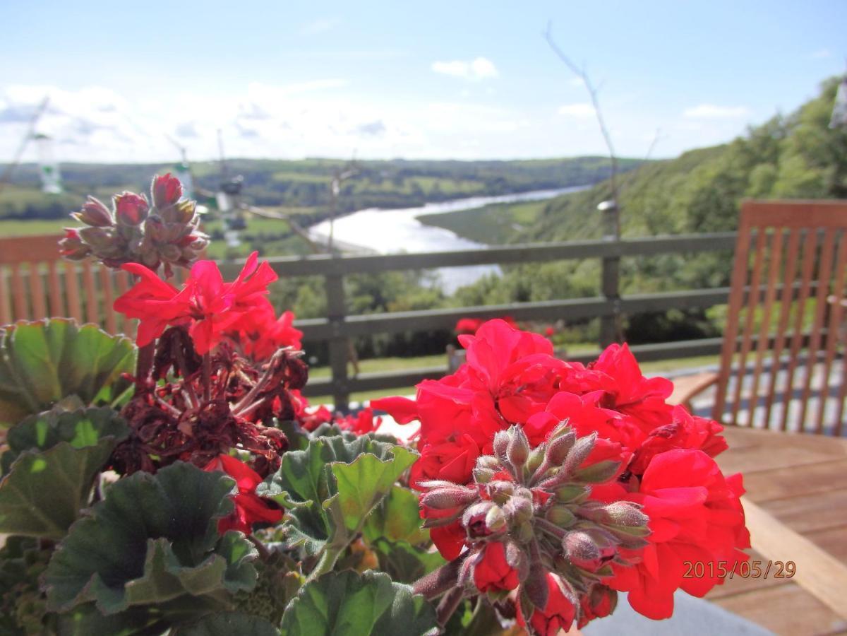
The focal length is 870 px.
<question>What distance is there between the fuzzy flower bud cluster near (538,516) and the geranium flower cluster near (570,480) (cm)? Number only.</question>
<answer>1.1</answer>
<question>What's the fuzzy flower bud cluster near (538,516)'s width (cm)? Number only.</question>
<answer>4.6</answer>
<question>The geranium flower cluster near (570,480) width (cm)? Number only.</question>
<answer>9.5</answer>
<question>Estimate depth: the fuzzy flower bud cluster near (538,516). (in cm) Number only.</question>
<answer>20.7</answer>
